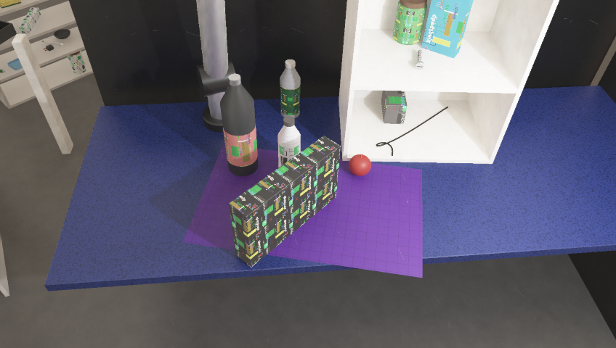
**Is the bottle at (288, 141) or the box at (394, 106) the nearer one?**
bottle

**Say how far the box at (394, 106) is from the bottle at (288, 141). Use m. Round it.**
0.4

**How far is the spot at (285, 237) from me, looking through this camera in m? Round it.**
1.3

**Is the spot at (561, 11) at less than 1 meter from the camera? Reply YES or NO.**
NO.

